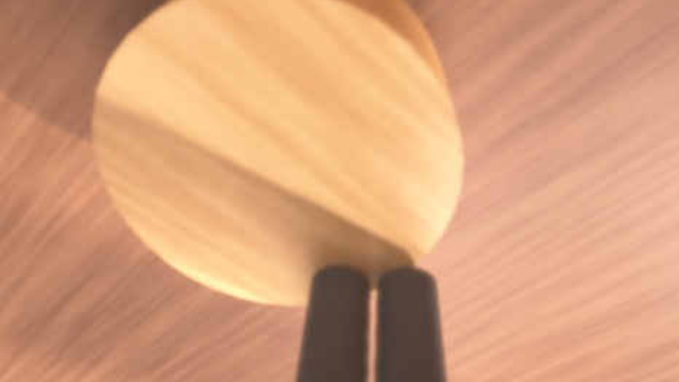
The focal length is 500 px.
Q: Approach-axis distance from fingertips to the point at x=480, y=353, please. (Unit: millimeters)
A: 24 millimeters
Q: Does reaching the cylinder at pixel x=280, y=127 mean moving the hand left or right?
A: left
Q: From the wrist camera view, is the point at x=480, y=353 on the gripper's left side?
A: no
